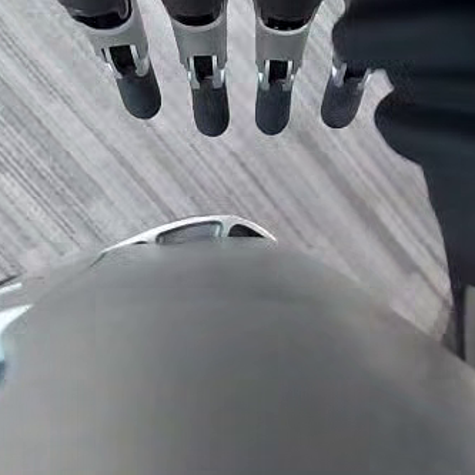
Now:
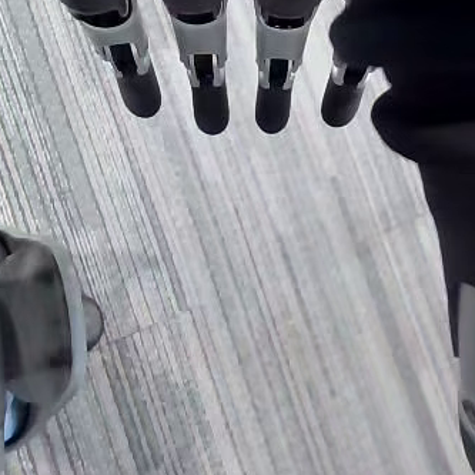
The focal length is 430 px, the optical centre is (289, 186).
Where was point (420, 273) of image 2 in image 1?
[345, 148]
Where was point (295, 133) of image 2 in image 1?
hidden
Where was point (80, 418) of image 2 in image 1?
hidden
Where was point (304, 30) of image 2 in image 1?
on the gripper
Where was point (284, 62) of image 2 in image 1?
on the gripper
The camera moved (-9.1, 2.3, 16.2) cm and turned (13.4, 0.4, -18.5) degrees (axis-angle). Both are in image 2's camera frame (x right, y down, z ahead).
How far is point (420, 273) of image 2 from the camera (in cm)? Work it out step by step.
Match in image 1: (345, 148)
Lens distortion: small
Without the rotation = (345, 148) rotated by (-13.4, -0.4, 18.5) degrees = (336, 267)
Parallax in x = 336 - 420 = -84 px
Pixels from centre = 336 - 289 = 47 px
Depth = (focal length * move right - pixels from centre * move ahead) / parallax = (430 * (-9.1) - 47 * 16.2) / (-84) = (-3913 - 761.4) / (-84) = -4674.4 / (-84) = 55.6 cm
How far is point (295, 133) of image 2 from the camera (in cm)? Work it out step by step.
Match in image 1: hidden, so can't triangulate
Estimated depth ≈ 49.8 cm
